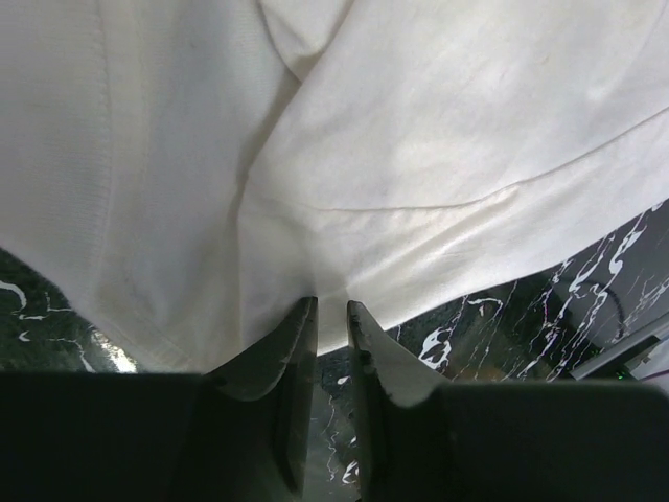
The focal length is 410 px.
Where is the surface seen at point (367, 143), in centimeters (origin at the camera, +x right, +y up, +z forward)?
(0.8, 2.9, 10.7)

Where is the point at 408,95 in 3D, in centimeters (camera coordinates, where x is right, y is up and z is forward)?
(1.8, 4.1, 10.4)

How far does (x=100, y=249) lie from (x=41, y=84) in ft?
0.125

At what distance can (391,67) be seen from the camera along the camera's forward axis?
97mm

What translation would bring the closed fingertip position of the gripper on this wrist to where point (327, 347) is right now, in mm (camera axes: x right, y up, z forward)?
(-1, -17, 10)

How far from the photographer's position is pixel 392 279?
145 millimetres

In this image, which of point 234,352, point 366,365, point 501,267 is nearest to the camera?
point 366,365

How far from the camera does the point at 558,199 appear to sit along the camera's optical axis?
0.153 metres

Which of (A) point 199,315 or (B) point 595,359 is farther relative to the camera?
(B) point 595,359

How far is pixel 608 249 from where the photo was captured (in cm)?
27.3

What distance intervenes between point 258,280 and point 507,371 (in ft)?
0.892

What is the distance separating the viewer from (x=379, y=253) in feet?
0.442

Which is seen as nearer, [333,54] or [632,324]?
[333,54]

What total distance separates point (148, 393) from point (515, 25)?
0.120 meters

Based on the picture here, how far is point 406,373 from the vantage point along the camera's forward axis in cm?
8.0

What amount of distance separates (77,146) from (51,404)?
72mm

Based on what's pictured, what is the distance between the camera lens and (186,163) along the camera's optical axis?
98mm

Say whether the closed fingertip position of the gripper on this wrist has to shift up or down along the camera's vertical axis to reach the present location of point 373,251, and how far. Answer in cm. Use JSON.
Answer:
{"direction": "up", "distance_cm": 2.0}

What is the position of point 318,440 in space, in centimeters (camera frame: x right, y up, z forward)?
(-1.0, -10.7, 23.3)

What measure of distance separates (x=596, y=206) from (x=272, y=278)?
13.8cm

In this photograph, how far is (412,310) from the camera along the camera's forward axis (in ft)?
0.512

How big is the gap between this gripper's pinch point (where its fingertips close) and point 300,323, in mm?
36

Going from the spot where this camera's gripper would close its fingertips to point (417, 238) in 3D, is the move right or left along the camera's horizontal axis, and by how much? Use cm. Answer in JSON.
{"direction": "right", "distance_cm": 2.9}

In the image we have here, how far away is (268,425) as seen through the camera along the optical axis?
0.205ft

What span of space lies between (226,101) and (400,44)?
0.043 metres

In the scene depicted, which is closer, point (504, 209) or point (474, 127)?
point (474, 127)

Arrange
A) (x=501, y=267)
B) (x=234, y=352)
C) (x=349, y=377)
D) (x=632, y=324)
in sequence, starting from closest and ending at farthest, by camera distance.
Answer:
(x=234, y=352), (x=501, y=267), (x=349, y=377), (x=632, y=324)
